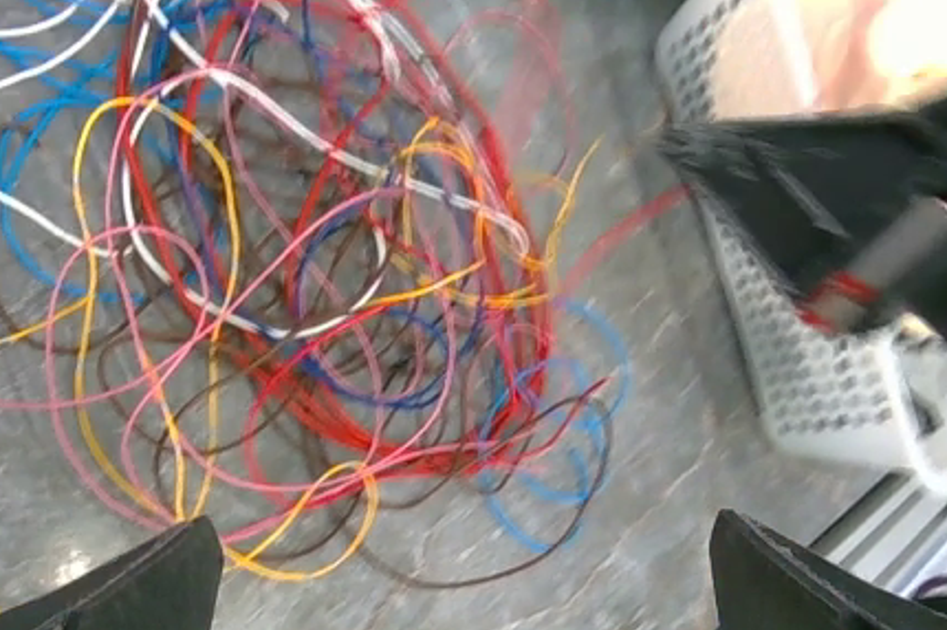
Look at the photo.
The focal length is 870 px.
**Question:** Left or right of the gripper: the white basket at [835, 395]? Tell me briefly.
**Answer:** Right, that's it.

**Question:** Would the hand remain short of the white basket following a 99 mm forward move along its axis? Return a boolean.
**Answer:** True

